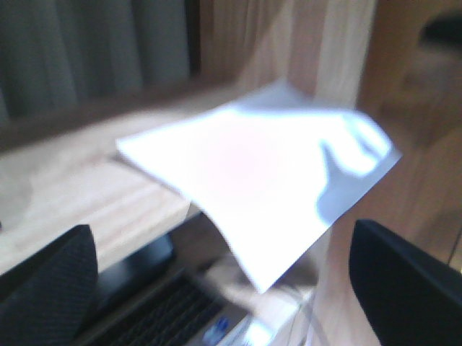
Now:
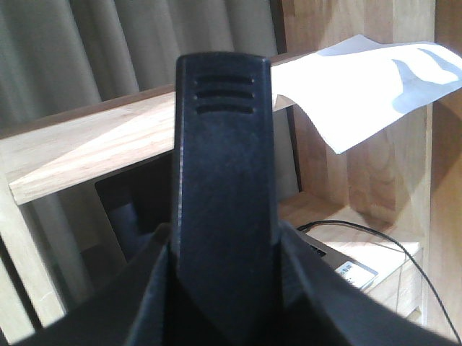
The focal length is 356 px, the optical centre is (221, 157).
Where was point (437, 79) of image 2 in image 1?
[357, 169]
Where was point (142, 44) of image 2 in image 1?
[17, 49]
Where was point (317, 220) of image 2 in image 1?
[218, 255]
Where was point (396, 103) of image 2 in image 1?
[321, 205]
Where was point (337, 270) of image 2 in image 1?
[235, 331]
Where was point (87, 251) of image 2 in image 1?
out of view
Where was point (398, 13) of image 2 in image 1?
[325, 72]
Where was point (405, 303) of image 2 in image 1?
out of view
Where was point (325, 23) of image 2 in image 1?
[248, 57]
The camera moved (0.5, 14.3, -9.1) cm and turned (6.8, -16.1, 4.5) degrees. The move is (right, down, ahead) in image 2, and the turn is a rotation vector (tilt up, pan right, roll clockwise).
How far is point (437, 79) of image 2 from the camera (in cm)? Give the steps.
In image 1: (357, 169)
Lens distortion: small
With the camera's turn undone = (357, 169) rotated by (-6.8, 16.1, -4.5) degrees = (494, 200)
Shift in y = 200 - 79 = 121 px
Pixels from centre = 200 - 157 = 43 px
Depth = (focal length × move down - pixels from centre × move ahead) / shift = (356 × 14.3 - 43 × (-9.1)) / 121 = (5090.8 - (-391.3)) / 121 = 5482.1 / 121 = 45.3 cm
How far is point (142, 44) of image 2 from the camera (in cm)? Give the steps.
In image 1: (17, 49)
Lens distortion: small
With the camera's turn undone = (17, 49) rotated by (-6.8, 16.1, -4.5) degrees = (132, 113)
Shift in y = 113 - 44 = 69 px
Pixels from centre = 113 - 157 = -44 px
Depth = (focal length × move down - pixels from centre × move ahead) / shift = (356 × 14.3 - (-44) × (-9.1)) / 69 = (5090.8 - 400.4) / 69 = 4690.4 / 69 = 68.0 cm
